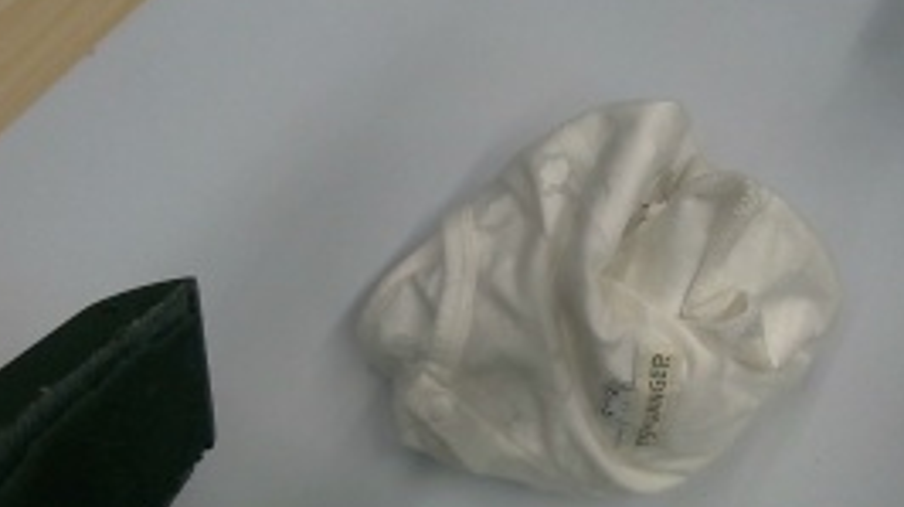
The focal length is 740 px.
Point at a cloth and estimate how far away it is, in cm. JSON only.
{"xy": [599, 297], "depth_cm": 21.0}
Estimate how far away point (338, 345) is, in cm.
29.6
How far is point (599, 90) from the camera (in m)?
0.35
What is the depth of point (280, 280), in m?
0.31
